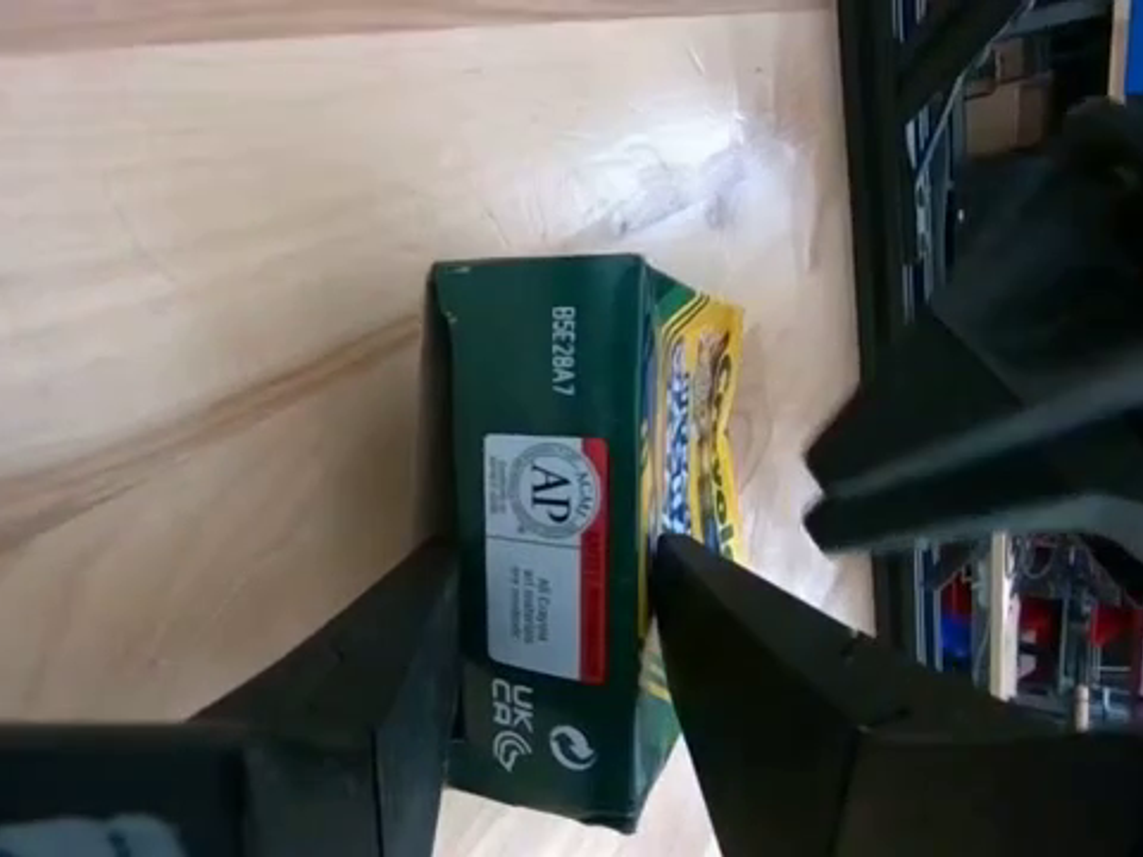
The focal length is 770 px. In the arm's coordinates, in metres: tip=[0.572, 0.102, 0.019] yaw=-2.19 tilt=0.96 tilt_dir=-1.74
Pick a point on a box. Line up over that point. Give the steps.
Box: pixel (589, 348)
Spot straight below the gripper: (438, 549)
Gap right in the picture ≈ -0.013 m (measured in the arm's xy plane; from this camera angle, the point appears right of the landing spot)
Gap up in the picture ≈ 0.029 m
Picture right, in the arm's axes = (cos(yaw), sin(yaw)) = (cos(-2.19), sin(-2.19)) = (-0.580, -0.814)
Picture up, in the arm's axes = (-sin(yaw), cos(yaw)) = (0.814, -0.580)
Move = gap right × picture right + gap up × picture up = -0.013 × (-0.580, -0.814) + 0.029 × (0.814, -0.580) = (0.031, -0.006) m
Target = tip + move = (0.572, 0.102) + (0.031, -0.006) = (0.603, 0.096) m
Length of the move = √(0.031² + (-0.006)²) = 0.032 m
Lined up before moving (within 0.02 m)? 0.032 ≥ 0.02, so no
